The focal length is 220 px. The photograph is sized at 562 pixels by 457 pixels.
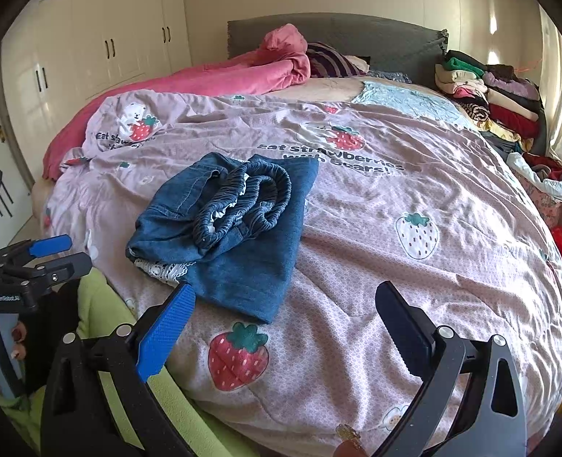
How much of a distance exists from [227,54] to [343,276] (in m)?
2.816

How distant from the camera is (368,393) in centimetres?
13.3

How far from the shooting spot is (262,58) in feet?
3.402

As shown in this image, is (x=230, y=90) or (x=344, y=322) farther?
(x=230, y=90)

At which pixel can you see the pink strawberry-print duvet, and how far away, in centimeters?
(411,195), 28.8 centimeters

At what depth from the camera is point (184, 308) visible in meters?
0.098

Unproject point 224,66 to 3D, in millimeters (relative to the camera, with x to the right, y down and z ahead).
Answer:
(-370, -1049, 1141)

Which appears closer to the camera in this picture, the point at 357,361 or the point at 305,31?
the point at 357,361

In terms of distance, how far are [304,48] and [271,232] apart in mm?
1501

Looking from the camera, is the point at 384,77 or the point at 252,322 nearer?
the point at 252,322

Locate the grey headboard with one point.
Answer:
(374, 35)

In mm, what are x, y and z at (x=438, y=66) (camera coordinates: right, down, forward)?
(1330, -1362, 1151)

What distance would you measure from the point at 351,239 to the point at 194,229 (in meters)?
0.158

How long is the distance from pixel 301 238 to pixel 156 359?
0.613 feet

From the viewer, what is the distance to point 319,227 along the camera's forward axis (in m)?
0.247

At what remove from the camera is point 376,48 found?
132.9 centimetres

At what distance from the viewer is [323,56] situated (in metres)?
1.198

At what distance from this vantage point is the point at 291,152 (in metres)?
0.381

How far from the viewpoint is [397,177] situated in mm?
328
